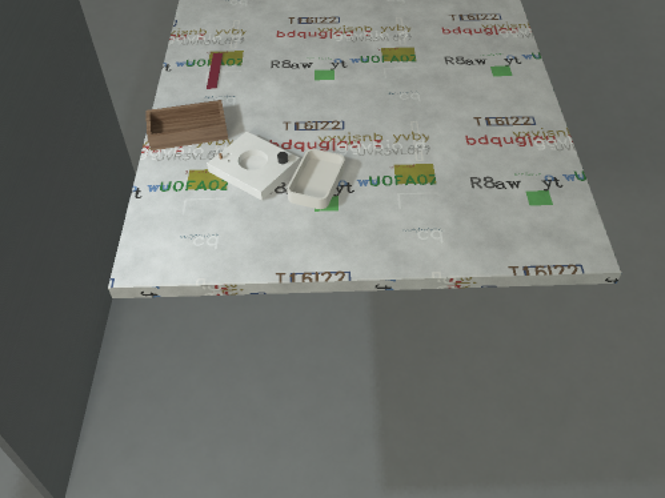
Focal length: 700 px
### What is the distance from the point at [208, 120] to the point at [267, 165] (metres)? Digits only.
0.176

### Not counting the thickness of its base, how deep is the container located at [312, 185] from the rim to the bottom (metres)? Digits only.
0.019

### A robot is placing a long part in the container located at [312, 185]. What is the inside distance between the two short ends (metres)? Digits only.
0.103

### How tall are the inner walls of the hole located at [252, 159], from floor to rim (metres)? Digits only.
0.013

